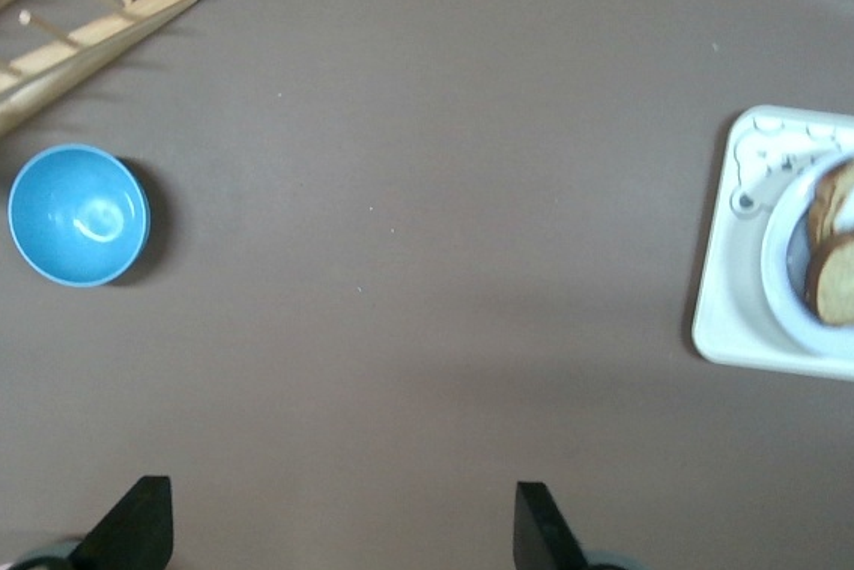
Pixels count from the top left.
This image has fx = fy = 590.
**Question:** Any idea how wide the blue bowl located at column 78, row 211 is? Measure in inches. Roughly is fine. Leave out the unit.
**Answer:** 5

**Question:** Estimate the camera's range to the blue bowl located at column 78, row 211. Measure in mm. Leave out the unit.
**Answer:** 594

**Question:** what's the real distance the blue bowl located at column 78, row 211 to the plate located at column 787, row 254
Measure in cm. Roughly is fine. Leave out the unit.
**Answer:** 74

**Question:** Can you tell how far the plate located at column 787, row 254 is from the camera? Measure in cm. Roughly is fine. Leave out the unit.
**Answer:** 61

